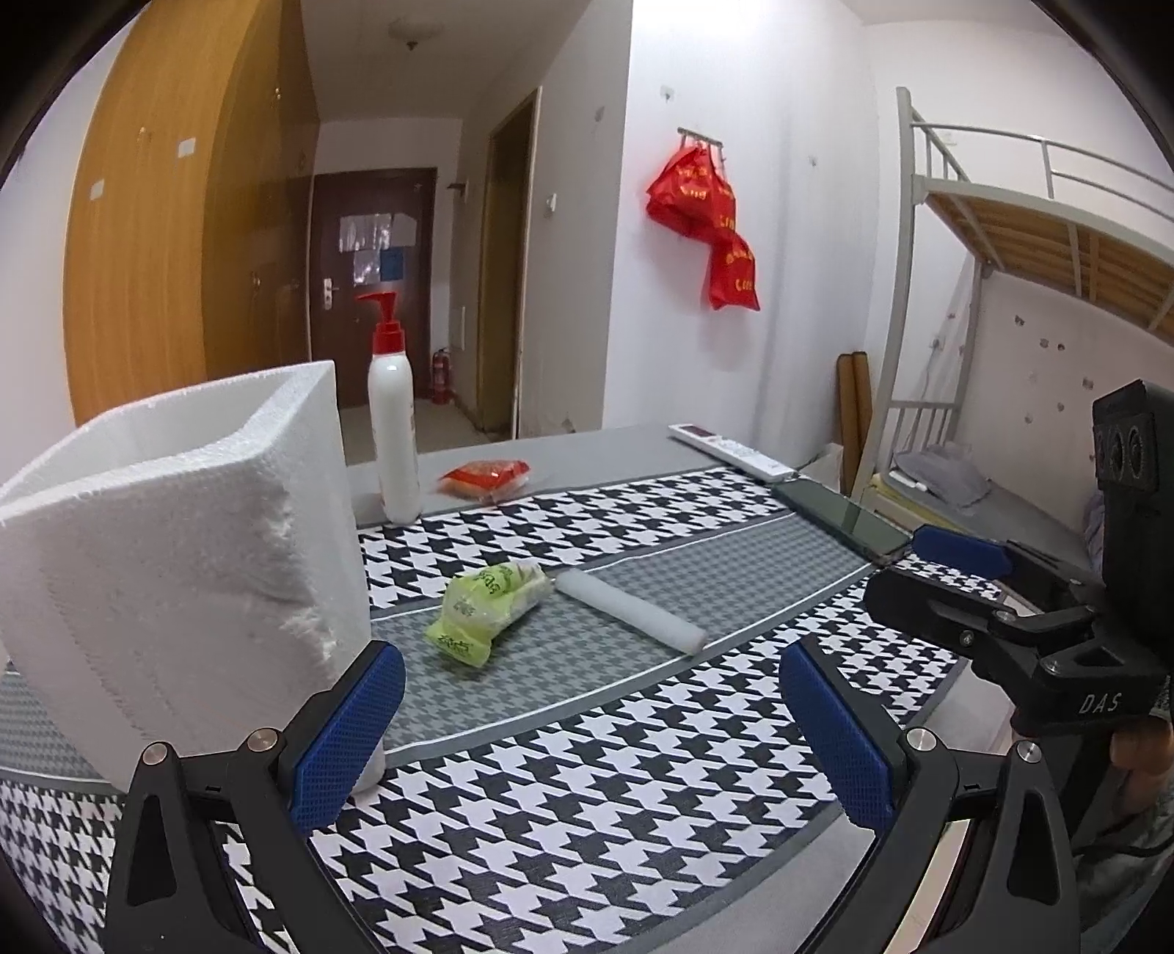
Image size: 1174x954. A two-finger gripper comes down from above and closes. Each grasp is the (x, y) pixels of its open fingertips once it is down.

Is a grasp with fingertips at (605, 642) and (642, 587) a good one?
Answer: Yes

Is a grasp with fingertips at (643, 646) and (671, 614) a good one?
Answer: Yes

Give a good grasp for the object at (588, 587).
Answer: [[603, 636], [647, 594]]

